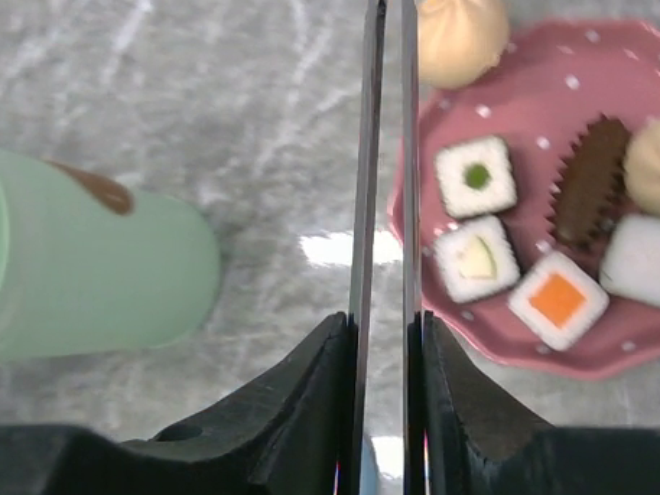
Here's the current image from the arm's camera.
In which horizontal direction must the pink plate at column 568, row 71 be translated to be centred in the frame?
left

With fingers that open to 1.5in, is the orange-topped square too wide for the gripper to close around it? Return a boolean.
False

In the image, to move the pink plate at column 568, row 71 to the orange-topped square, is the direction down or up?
down

